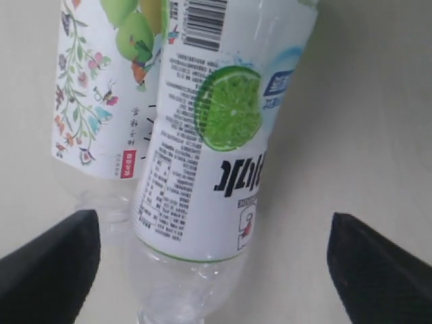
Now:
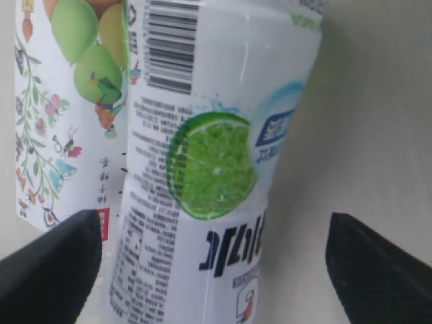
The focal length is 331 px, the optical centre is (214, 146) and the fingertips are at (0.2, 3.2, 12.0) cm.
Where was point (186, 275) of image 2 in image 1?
[204, 194]
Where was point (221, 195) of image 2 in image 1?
[235, 133]
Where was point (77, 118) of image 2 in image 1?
[116, 72]
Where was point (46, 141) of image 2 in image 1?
[87, 91]
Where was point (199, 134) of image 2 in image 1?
[222, 83]
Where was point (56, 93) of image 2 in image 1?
[99, 51]
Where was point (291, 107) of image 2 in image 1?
[291, 68]
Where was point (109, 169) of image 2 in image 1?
[138, 118]
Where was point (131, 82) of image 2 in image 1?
[168, 42]
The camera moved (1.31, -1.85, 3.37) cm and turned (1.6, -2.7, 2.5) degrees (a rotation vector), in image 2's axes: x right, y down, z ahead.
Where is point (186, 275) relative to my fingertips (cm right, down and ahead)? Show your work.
In image 1: (204, 194)
Lens distortion: small
With the camera's turn undone = (204, 194) rotated by (-1.6, 2.7, -2.5) degrees = (222, 204)
Parallax in y = 204 - 275 = -71 px
Pixels from centre = 204 - 146 = 58 px
Depth = (focal length · move down - pixels from centre · move ahead) / parallax = (331 · (-1.85) - 58 · 3.37) / (-71) = (-612.35 - 195.46) / (-71) = -807.81 / (-71) = 11.4 cm
Right of the camera = (x - centre x) · depth / focal length = (186 - 214) · 11.4 / 331 = -1.0 cm
Down from the camera = (y - centre y) · depth / focal length = (275 - 146) · 11.4 / 331 = 4.4 cm
Offset = (right, down, depth) - fingertips = (-1.0, 4.4, 11.4) - (0.2, 3.2, 12.0) = (-1.2, 1.2, -0.6) cm
Would closing now pinch that exact spot? yes
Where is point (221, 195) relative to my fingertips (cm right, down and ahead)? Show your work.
In image 1: (235, 133)
Lens distortion: small
With the camera's turn undone = (235, 133) rotated by (-1.6, 2.7, -2.5) degrees = (250, 141)
Parallax in y = 141 - 195 = -54 px
Pixels from centre = 141 - 146 = -5 px
Depth = (focal length · move down - pixels from centre · move ahead) / parallax = (331 · (-1.85) - (-5) · 3.37) / (-54) = (-612.35 - (-16.85)) / (-54) = -595.5 / (-54) = 11.0 cm
Right of the camera = (x - centre x) · depth / focal length = (221 - 214) · 11.0 / 331 = 0.2 cm
Down from the camera = (y - centre y) · depth / focal length = (195 - 146) · 11.0 / 331 = 1.6 cm
Offset = (right, down, depth) - fingertips = (0.2, 1.6, 11.0) - (0.2, 3.2, 12.0) = (0.0, -1.6, -1.0) cm
Would closing now pinch that exact spot? no
